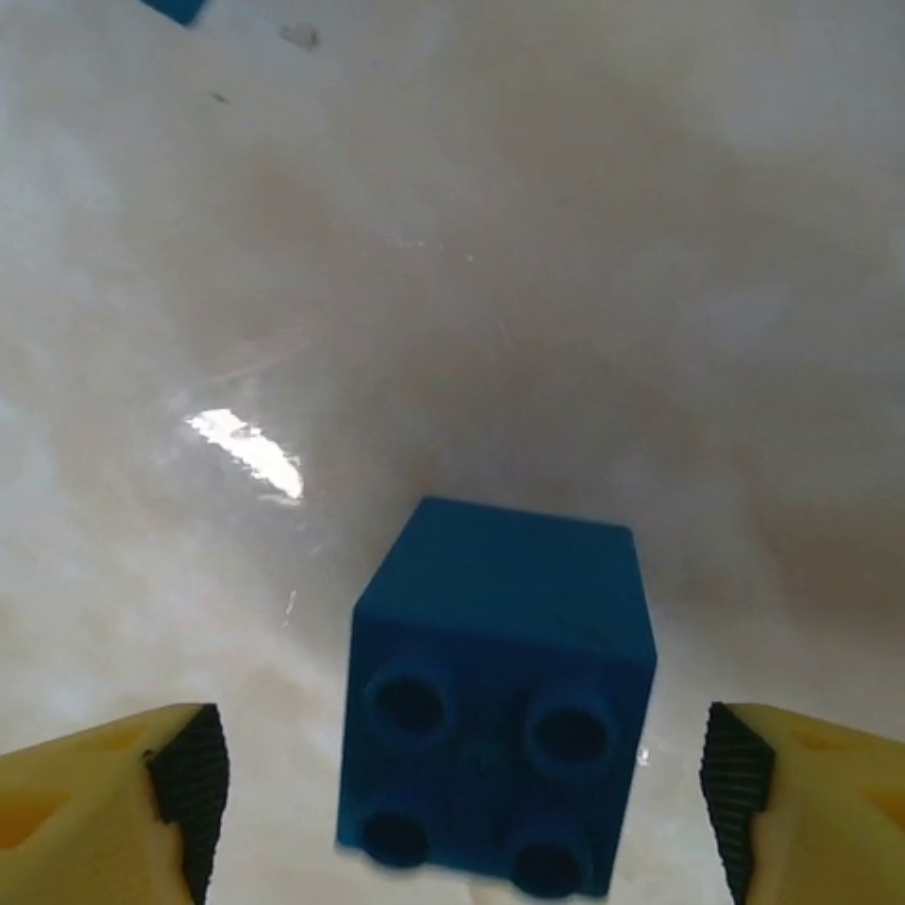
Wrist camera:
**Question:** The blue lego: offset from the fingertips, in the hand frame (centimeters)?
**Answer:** right 0.3, up 1.8, back 1.2

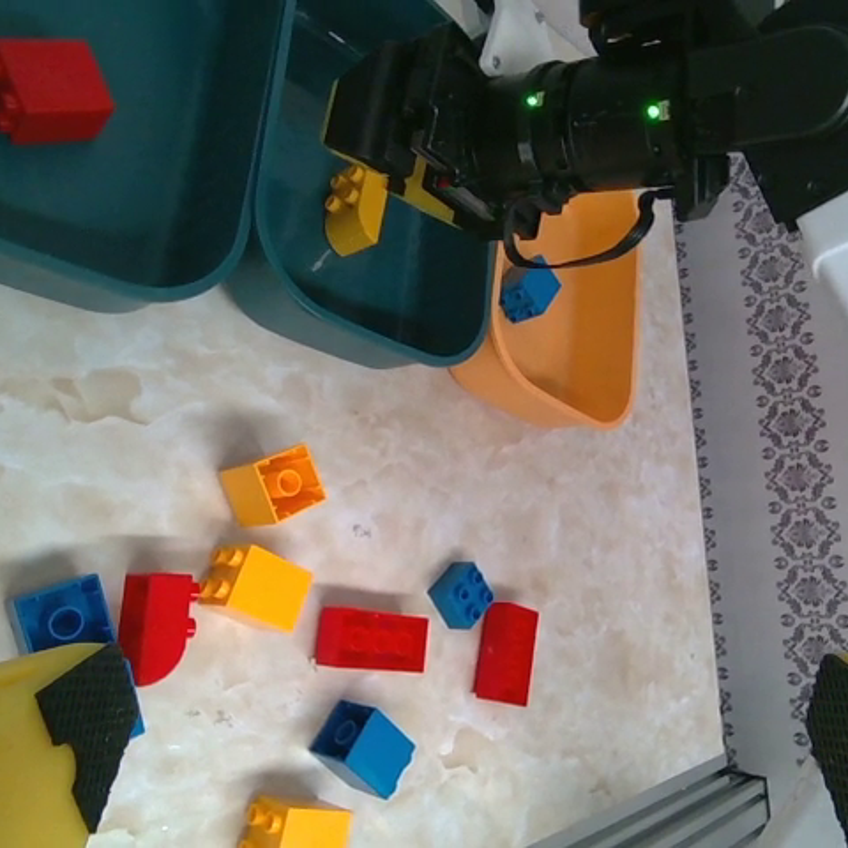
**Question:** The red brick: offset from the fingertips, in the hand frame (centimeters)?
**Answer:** left 18.5, up 7.3, forward 26.2

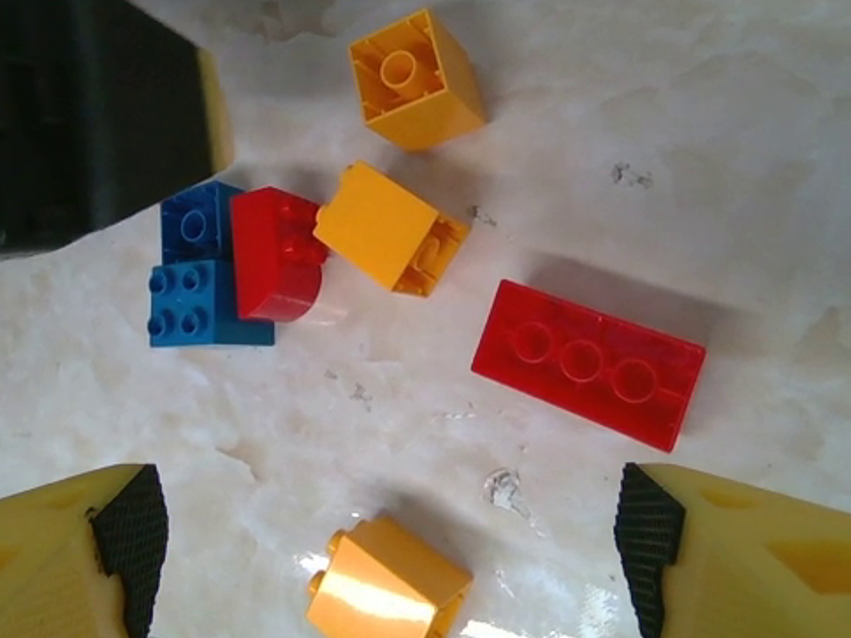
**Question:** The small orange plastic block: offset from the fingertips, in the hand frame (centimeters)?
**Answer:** left 0.1, down 12.0, forward 7.6

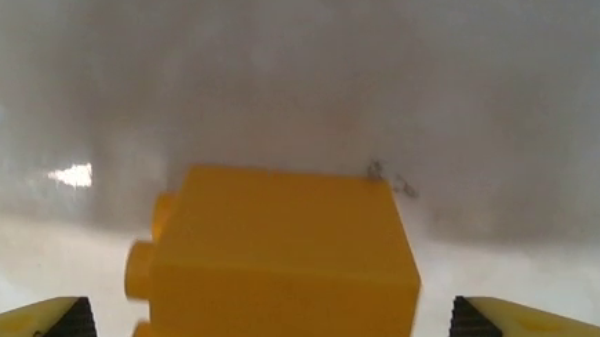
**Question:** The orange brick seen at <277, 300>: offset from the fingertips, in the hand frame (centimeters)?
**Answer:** right 0.0, up 1.6, back 1.1

